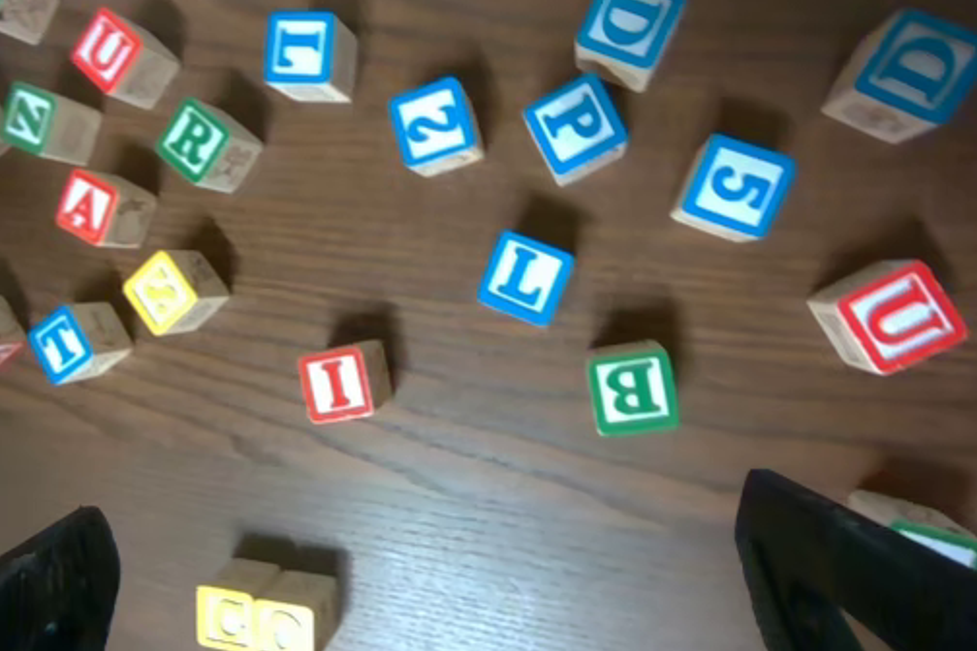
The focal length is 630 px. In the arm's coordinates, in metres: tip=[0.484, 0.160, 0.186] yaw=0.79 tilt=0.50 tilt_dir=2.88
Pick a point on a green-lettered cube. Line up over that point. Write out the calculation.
Green-lettered cube: at (629, 369)
Where the gripper would land: (520, 393)
Gap right in the picture ≈ 0.043 m
Gap up in the picture ≈ 0.015 m
Picture right, in the arm's axes = (cos(yaw), sin(yaw)) = (cos(0.79), sin(0.79)) = (0.704, 0.710)
Picture up, in the arm's axes = (-sin(yaw), cos(yaw)) = (-0.710, 0.704)
Move = gap right × picture right + gap up × picture up = 0.043 × (0.704, 0.710) + 0.015 × (-0.710, 0.704) = (0.020, 0.041) m
New position = tip + move = (0.484, 0.160) + (0.020, 0.041) = (0.504, 0.201) m
Distance to move = √(0.020² + 0.041²) = 0.046 m
Lined up to begin with (within 0.02 m)? 0.046 ≥ 0.02, so no
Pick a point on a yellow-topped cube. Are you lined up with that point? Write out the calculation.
Yellow-topped cube: at (175, 289)
Where the gripper would land: (520, 393)
Gap right in the picture ≈ -0.155 m
Gap up in the picture ≈ 0.047 m
Picture right, in the arm's axes = (cos(yaw), sin(yaw)) = (cos(0.79), sin(0.79)) = (0.704, 0.710)
Picture up, in the arm's axes = (-sin(yaw), cos(yaw)) = (-0.710, 0.704)
Move = gap right × picture right + gap up × picture up = -0.155 × (0.704, 0.710) + 0.047 × (-0.710, 0.704) = (-0.142, -0.077) m
New position = tip + move = (0.484, 0.160) + (-0.142, -0.077) = (0.342, 0.083) m
Distance to move = √((-0.142)² + (-0.077)²) = 0.162 m
Lined up (within 0.02 m)? 0.162 ≥ 0.02, so no
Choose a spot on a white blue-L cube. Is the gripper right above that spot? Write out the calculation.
White blue-L cube: at (921, 59)
Where the gripper would land: (520, 393)
Gap right in the picture ≈ 0.134 m
Gap up in the picture ≈ 0.120 m
Picture right, in the arm's axes = (cos(yaw), sin(yaw)) = (cos(0.79), sin(0.79)) = (0.704, 0.710)
Picture up, in the arm's axes = (-sin(yaw), cos(yaw)) = (-0.710, 0.704)
Move = gap right × picture right + gap up × picture up = 0.134 × (0.704, 0.710) + 0.120 × (-0.710, 0.704) = (0.009, 0.180) m
New position = tip + move = (0.484, 0.160) + (0.009, 0.180) = (0.493, 0.340) m
Distance to move = √(0.009² + 0.180²) = 0.180 m
Lined up (within 0.02 m)? 0.180 ≥ 0.02, so no
